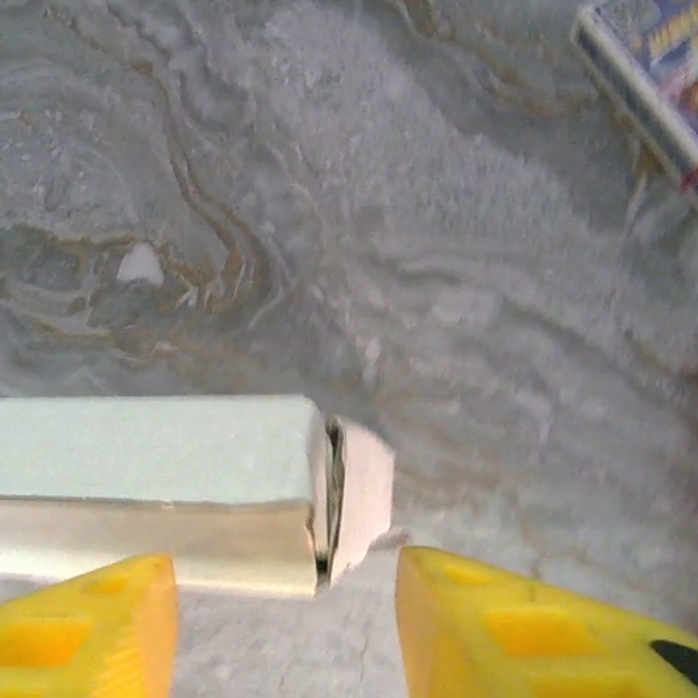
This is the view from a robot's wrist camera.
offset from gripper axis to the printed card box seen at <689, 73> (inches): right by 5.2 and up by 2.8
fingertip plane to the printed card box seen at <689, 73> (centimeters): 14.6
